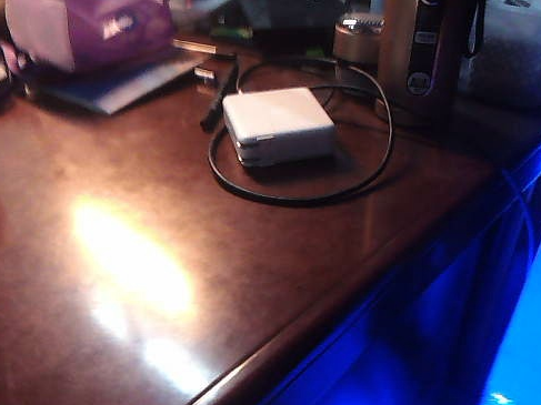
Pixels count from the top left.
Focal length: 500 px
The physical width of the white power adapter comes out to eight centimetres.
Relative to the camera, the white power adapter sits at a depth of forty centimetres.
